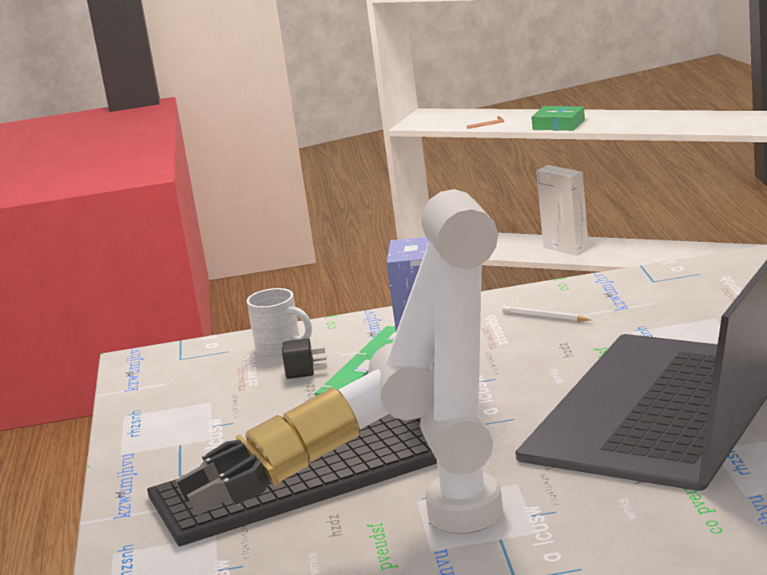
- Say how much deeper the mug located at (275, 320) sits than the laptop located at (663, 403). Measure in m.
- 0.28 meters
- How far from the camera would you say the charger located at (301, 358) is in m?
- 2.04 meters
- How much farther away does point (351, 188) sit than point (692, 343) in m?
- 2.75 meters
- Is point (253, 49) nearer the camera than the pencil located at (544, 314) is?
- no
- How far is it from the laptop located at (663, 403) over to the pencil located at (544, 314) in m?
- 0.33 meters
